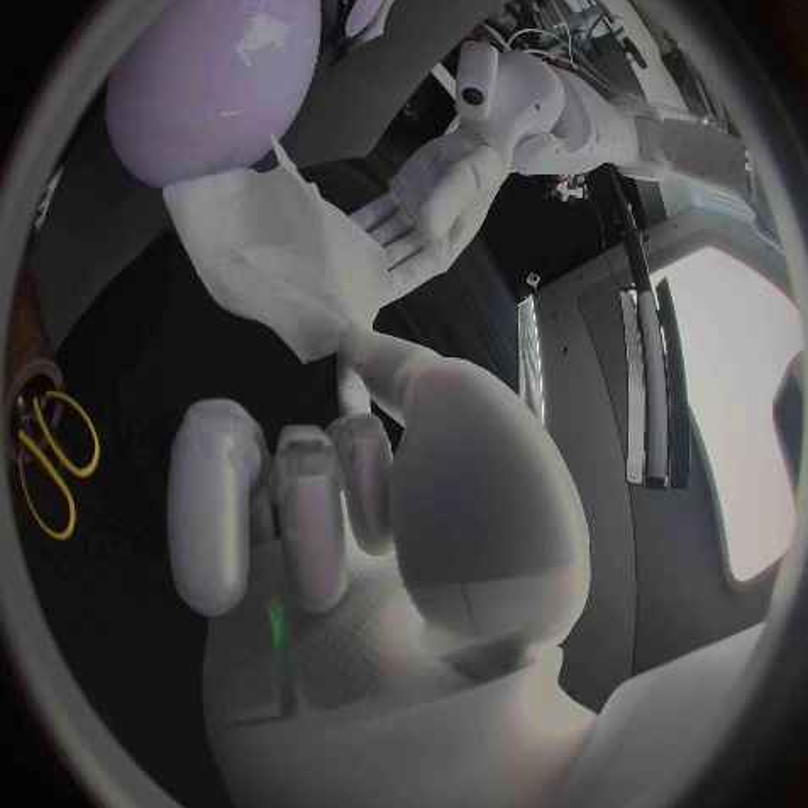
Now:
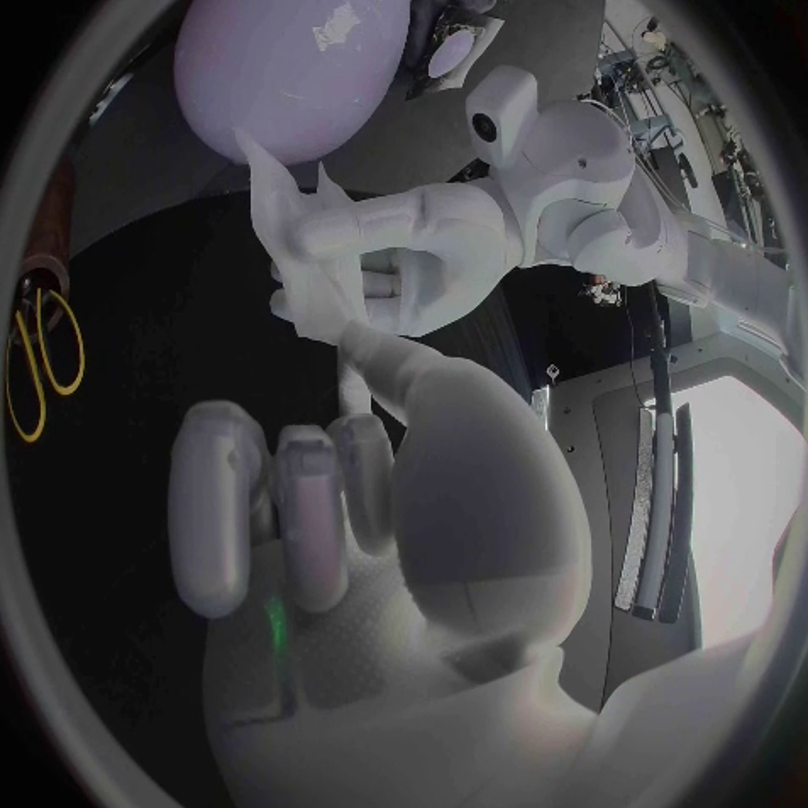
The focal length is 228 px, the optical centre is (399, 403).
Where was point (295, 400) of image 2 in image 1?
[291, 388]
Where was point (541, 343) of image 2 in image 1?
[516, 254]
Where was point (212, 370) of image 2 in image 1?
[207, 392]
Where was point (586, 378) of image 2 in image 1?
[568, 277]
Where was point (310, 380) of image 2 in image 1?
[300, 363]
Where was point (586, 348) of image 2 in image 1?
[562, 248]
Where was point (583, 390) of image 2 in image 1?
[566, 290]
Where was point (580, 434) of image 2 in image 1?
[570, 333]
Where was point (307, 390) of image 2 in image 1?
[300, 374]
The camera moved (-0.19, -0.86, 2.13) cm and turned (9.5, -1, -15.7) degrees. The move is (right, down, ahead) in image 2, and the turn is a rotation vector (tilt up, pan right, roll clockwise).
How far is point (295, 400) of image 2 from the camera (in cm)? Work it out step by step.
Match in image 1: (291, 388)
Lens distortion: small
Without the rotation = (291, 388) rotated by (-9.5, 1, 15.7) degrees = (299, 398)
Disparity in x = 299 - 295 = 4 px, too small to triangulate
Depth ≈ 58.4 cm
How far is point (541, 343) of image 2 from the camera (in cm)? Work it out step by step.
Match in image 1: (516, 254)
Lens distortion: too large to triangulate
Depth ≈ 247.5 cm
